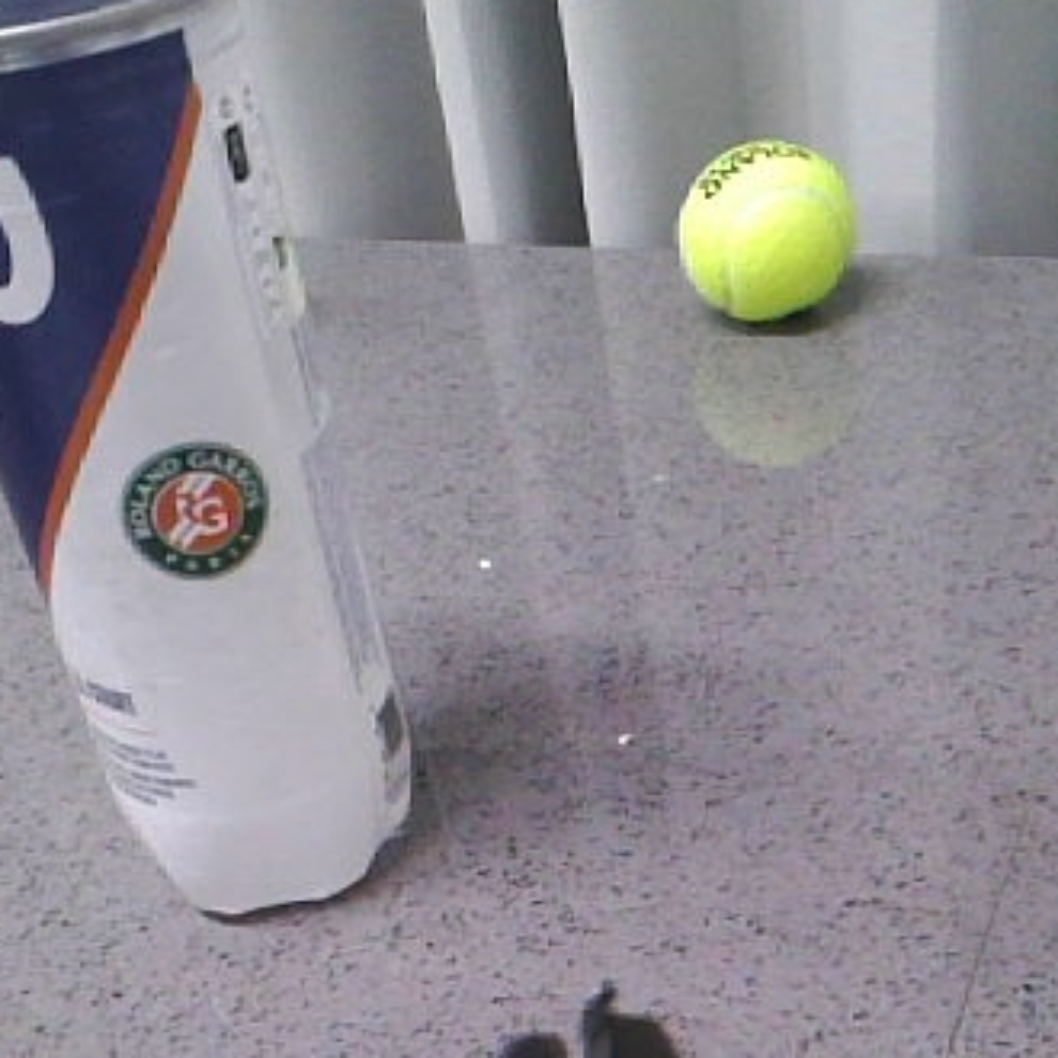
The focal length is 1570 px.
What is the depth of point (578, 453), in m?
0.56
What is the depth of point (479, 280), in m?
0.71
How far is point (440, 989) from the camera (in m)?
0.36
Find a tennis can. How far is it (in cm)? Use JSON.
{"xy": [65, 126], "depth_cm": 26.0}
